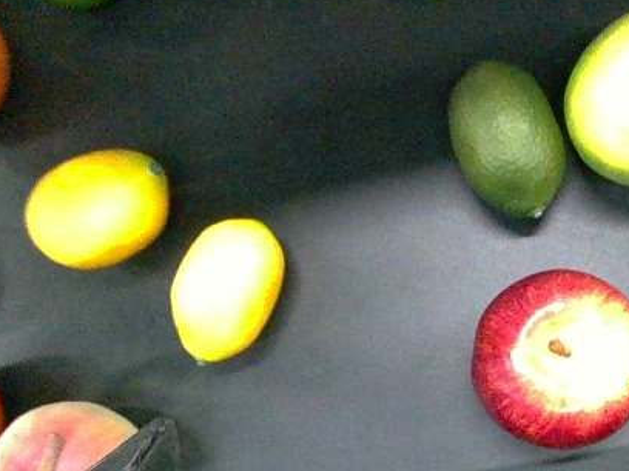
Work out how far left or right the lemon at (225, 287) is from the claw. Answer in cm. Tell me briefly.

Approximately 9.4 centimetres to the left.

Could you estimate how far the lemon at (225, 287) is from the camera? Answer in cm. Tell me briefly.

The camera is 32.7 centimetres from the lemon at (225, 287).

Tool tip moves 10 centimetres along its heading. Still short of the yellow-orange fruit at (96, 207) afterwards? Yes or no?

Yes

How big is the sideways gap from the hand to the yellow-orange fruit at (96, 207), and which way? Answer in cm. Tell me briefly.

For the yellow-orange fruit at (96, 207): 17.5 centimetres to the left.

